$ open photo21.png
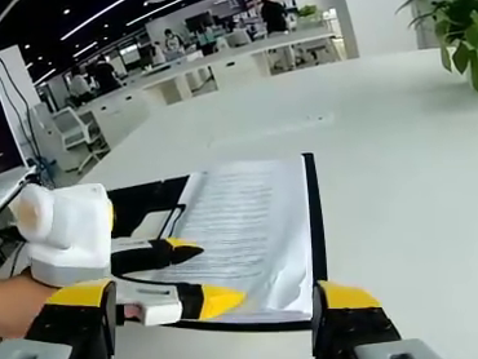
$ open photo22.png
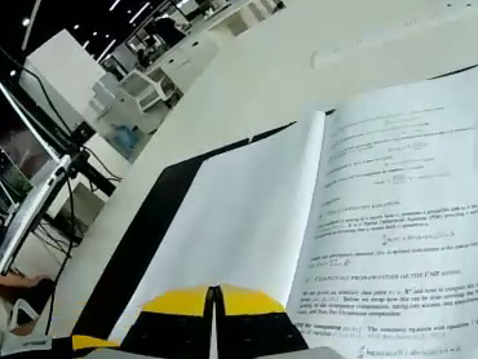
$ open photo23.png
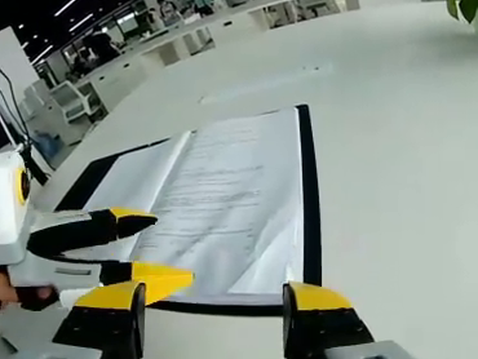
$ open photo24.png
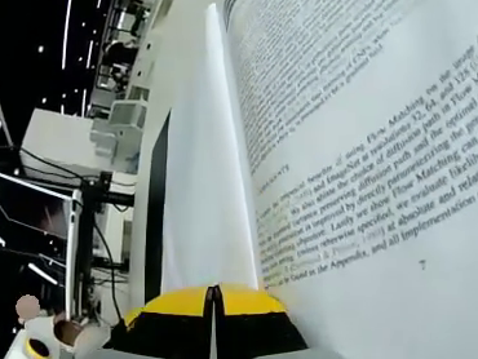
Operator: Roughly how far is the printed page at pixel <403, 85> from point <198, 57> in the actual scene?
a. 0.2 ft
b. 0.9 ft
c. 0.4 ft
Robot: b
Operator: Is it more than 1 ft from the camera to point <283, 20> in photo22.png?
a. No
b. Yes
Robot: b
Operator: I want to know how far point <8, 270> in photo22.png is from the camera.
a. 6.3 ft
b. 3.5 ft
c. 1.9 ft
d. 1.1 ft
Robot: d
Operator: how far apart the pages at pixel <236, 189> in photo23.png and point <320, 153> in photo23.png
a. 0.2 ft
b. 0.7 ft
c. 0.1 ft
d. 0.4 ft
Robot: d
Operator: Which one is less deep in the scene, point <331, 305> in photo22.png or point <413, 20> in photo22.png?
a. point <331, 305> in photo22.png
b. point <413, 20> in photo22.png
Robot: a
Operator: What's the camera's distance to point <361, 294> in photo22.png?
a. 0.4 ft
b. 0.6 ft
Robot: a
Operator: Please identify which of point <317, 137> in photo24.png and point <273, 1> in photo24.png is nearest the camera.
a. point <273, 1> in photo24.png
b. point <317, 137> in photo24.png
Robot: b
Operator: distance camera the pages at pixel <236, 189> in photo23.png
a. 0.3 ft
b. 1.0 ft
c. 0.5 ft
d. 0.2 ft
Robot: b
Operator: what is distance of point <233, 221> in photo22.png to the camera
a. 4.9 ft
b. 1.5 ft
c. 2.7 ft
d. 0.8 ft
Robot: d
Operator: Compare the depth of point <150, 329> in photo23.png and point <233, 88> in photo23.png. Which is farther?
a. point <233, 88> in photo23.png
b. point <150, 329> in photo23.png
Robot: a
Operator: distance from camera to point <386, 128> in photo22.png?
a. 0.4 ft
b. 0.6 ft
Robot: b
